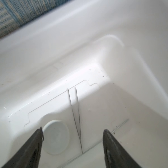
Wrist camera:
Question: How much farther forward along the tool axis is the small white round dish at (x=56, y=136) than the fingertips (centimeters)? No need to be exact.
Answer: Roughly 8 centimeters

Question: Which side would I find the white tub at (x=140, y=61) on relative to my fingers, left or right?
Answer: Right

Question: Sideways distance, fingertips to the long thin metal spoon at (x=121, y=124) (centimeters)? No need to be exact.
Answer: 12 centimeters to the right

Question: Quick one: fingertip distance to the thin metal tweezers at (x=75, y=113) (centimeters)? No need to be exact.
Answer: Roughly 14 centimeters

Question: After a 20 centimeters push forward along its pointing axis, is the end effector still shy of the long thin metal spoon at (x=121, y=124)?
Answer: No

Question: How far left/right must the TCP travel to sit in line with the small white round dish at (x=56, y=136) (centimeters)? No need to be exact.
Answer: 4 centimeters to the left

